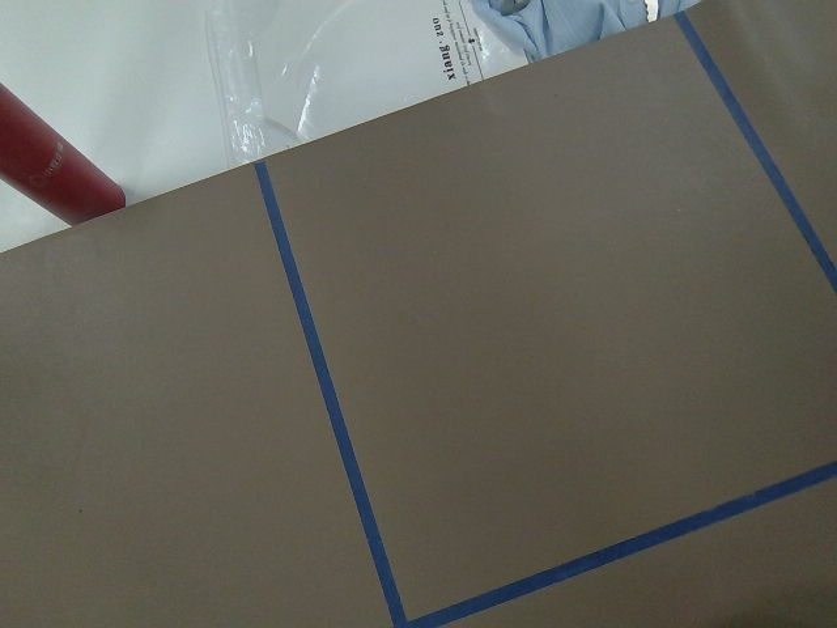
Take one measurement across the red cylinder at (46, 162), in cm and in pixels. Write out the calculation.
Physical size ≈ 5.7 cm
Opposite edges: (21, 193), (65, 141)
Size in the image = sqrt((65 - 21)^2 + (193 - 141)^2) = 68 px
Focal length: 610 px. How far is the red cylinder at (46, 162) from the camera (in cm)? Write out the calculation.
Depth = focal length * physical size / size in the image = 610 * 5.7 / 68 = 51.1 cm
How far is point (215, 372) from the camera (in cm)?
49.3
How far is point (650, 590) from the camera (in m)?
0.427
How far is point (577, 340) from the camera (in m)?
0.479
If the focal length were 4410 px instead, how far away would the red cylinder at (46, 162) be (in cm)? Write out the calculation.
Depth = focal length * physical size / size in the image = 4410 * 5.7 / 68 = 369.7 cm
